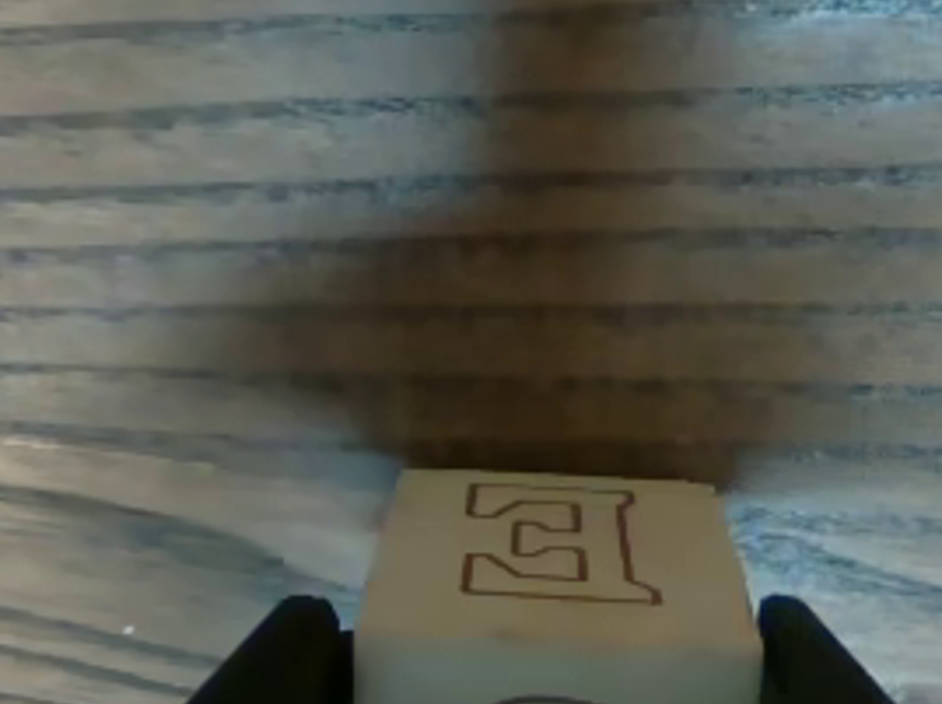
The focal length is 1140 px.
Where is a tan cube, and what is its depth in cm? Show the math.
Pixel: (558, 656)
Edge pixels: (354, 678), (757, 684)
Size in pixels = √((757 − 354)² + (684 − 678)²) = 403 px
Actual size ≈ 2.9 cm
Depth = focal length × actual size ÷ size in pixels = 1140 × 2.9 ÷ 403 = 8.2 cm
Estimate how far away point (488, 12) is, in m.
0.104
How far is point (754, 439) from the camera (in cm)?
11.1
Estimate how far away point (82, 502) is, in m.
0.119
